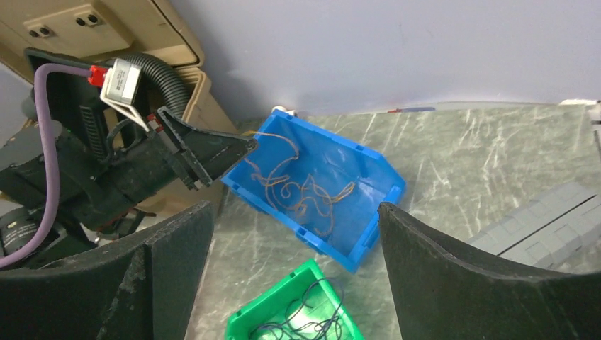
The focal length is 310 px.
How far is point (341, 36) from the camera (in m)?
0.471
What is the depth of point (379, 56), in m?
0.492
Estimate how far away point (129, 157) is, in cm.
32.7
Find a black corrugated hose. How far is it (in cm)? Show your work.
Pixel: (157, 70)
Opposite edges: (136, 52), (186, 105)
Apparent size = √((186 − 136)² + (105 − 52)²) = 73 px
Real size ≈ 12.8 cm
Depth = focal length × real size / apparent size = 310 × 12.8 / 73 = 54.4 cm
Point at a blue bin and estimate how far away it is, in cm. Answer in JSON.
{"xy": [339, 161], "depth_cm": 51.8}
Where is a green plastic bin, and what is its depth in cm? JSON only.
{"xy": [264, 311], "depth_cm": 43.2}
